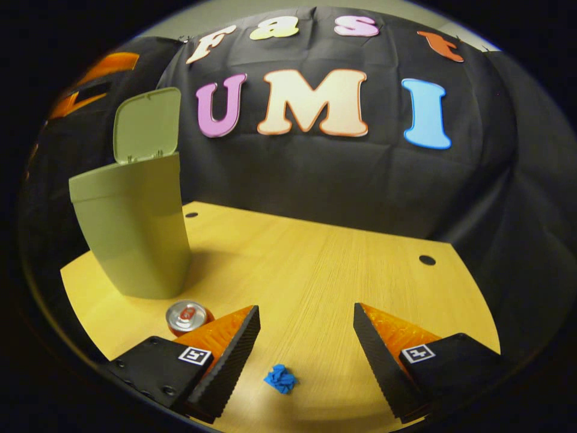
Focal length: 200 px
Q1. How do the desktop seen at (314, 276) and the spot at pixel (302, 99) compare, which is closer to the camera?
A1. the desktop seen at (314, 276)

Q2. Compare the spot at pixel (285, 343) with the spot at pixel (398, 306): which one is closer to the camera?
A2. the spot at pixel (285, 343)

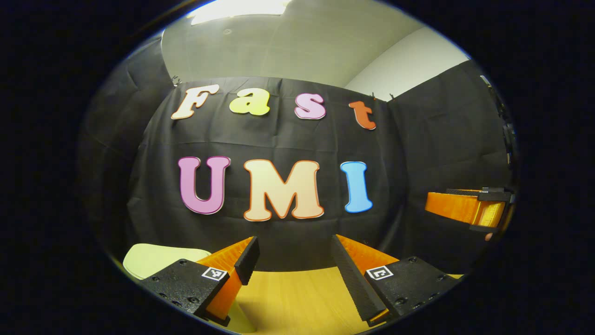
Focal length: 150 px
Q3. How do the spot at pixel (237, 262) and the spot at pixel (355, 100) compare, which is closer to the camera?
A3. the spot at pixel (237, 262)

